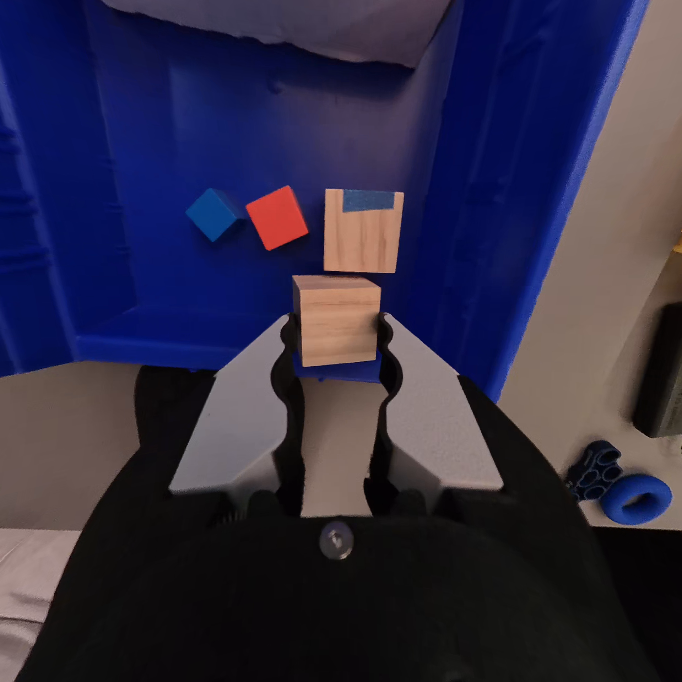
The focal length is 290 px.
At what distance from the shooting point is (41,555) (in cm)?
33.1

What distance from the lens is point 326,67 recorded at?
0.487 ft

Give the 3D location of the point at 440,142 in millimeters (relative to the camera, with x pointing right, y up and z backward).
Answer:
(55, 109, -157)

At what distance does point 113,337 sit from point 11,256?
0.051m

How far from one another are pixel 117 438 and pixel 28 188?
200 millimetres

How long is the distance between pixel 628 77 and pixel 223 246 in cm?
24.6

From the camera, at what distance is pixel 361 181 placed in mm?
169

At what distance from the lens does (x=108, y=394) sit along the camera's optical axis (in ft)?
0.745

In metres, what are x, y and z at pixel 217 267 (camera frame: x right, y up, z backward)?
(-0.080, 0.048, -0.186)

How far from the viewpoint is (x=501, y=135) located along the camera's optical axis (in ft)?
0.360

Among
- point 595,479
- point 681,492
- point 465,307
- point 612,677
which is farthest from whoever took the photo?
point 681,492

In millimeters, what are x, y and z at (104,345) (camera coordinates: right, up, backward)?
(-129, -2, -156)

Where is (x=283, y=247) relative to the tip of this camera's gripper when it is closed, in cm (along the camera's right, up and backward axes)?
(-3.5, 4.7, -2.9)

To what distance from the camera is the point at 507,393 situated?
235 millimetres

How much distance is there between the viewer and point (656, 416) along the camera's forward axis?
26.1 cm

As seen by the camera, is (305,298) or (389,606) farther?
(305,298)

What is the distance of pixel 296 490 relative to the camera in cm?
26.0

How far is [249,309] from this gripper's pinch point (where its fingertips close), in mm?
77

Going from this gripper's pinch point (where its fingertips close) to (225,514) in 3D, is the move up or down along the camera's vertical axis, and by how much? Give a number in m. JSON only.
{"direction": "down", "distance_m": 0.051}

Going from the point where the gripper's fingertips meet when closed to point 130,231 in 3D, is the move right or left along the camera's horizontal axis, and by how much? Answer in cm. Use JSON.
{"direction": "left", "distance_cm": 12.8}

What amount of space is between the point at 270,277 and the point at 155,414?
135 millimetres

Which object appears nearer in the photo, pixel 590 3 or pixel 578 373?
pixel 590 3

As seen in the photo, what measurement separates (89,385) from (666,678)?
890 mm

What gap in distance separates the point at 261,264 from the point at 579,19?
0.164 m

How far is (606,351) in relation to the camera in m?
0.219

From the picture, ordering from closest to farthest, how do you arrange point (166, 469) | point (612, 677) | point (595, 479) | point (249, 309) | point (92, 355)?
point (612, 677) → point (166, 469) → point (92, 355) → point (249, 309) → point (595, 479)

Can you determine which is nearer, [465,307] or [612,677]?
[612,677]
